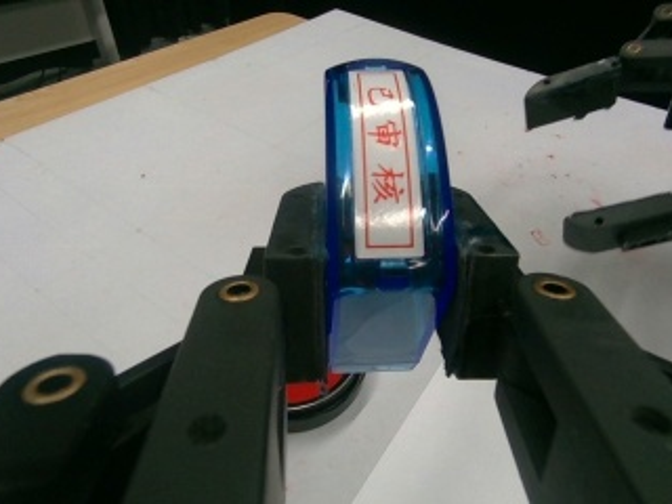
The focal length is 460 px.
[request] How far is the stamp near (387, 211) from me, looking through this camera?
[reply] The camera is 91 millimeters from the stamp near (387, 211).
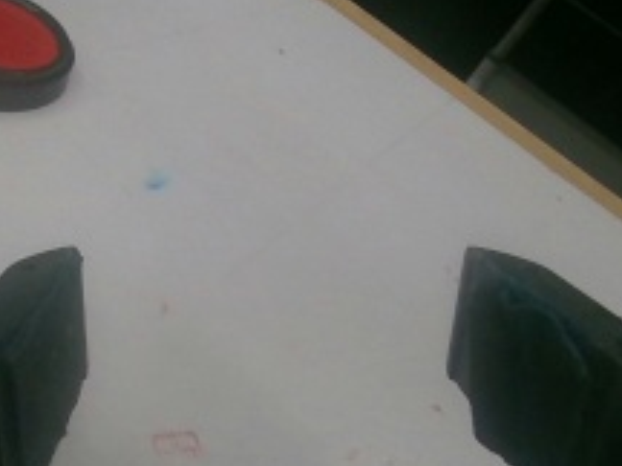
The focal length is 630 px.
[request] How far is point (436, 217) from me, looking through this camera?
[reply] The camera is 317 millimeters from point (436, 217).
